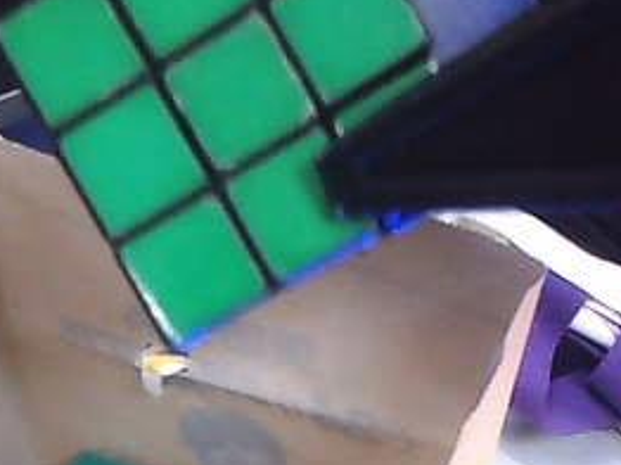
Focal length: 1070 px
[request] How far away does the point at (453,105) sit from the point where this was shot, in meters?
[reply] Somewhere near 0.157 meters.
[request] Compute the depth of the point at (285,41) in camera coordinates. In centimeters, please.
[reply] The camera is 16.1 centimeters from the point at (285,41).
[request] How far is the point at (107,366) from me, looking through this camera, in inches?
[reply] Somewhere near 11.9 inches.
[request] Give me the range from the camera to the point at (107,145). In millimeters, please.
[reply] Maybe 162 millimeters.
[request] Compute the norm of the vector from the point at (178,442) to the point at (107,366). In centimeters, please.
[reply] That's roughly 3.5 centimeters.
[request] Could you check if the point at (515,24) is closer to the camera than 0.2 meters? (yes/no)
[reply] yes
